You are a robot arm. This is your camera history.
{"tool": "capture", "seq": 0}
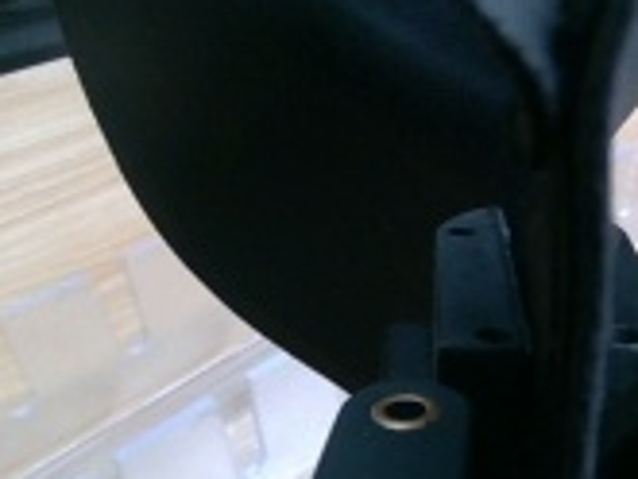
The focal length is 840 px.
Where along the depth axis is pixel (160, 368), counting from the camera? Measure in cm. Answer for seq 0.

29.1

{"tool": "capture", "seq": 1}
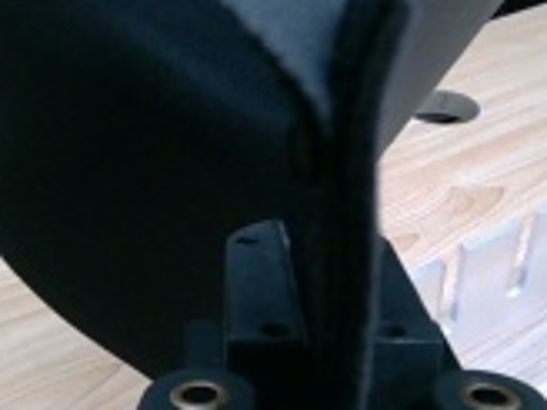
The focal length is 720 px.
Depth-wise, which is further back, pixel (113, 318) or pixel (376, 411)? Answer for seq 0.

pixel (113, 318)

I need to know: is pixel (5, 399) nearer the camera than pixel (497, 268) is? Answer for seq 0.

No.

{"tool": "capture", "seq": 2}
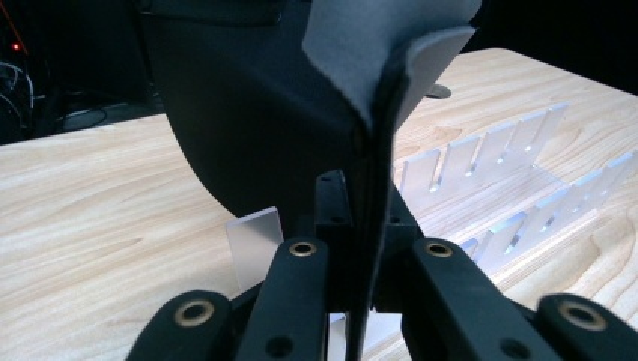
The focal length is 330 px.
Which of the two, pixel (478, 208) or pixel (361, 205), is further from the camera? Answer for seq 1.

pixel (478, 208)

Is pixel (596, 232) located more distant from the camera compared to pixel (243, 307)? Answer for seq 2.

Yes.

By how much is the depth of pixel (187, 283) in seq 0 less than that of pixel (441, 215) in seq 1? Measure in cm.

10.0

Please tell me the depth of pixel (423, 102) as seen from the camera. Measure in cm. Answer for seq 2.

40.9

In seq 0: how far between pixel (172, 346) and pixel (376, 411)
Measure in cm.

22.4

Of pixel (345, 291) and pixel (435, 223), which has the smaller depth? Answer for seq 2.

pixel (345, 291)

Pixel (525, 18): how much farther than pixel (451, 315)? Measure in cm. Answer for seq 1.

33.4

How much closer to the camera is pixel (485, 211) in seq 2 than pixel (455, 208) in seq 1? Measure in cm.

12.5

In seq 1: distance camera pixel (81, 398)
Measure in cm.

27.6

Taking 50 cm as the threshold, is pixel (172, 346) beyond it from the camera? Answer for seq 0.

No.

